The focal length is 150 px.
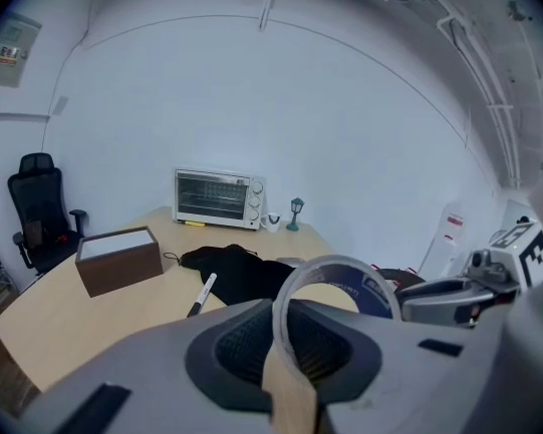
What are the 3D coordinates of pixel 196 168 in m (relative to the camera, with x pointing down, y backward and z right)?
(-0.208, -0.600, -0.322)

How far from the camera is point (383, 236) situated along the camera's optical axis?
3.648 ft

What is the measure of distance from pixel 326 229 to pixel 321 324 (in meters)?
1.036

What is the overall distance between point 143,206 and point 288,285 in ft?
3.878

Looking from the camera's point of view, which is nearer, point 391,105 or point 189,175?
point 189,175

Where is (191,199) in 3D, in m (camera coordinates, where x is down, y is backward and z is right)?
(-0.080, -0.652, -0.369)

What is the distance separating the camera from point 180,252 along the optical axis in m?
0.461

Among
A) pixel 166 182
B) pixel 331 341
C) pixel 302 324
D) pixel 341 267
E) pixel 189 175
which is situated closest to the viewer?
pixel 331 341

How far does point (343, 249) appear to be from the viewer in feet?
3.627

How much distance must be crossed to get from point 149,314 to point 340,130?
3.933ft

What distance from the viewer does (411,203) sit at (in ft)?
3.452

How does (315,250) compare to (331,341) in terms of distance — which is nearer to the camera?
(331,341)

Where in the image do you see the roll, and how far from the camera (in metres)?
(338, 282), 0.117 metres

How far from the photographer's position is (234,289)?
34.7 centimetres

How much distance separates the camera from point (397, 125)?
855mm

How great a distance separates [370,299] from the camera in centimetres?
10.2

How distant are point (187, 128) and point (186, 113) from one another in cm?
9.5

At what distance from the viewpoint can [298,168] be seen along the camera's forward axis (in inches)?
35.44
